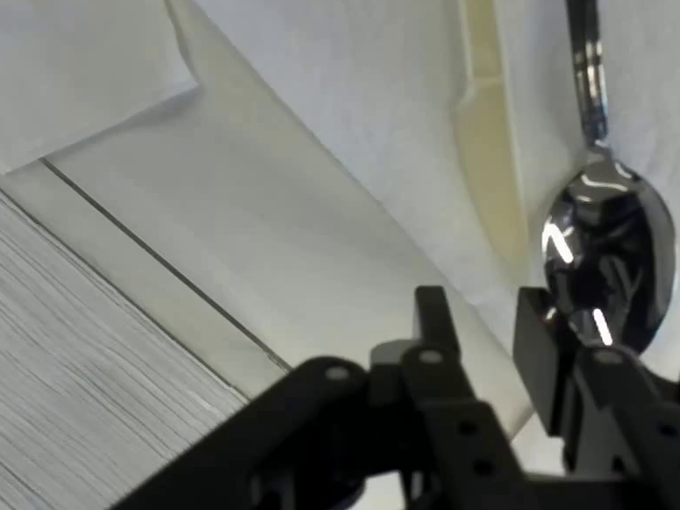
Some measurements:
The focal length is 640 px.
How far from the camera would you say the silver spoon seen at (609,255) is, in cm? 17.8
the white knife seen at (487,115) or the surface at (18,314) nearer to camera white knife seen at (487,115)
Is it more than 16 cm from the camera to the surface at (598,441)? nope
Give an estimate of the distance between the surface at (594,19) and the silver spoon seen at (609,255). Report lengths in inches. 2.5
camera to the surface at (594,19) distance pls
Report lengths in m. 0.157
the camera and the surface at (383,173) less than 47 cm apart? yep
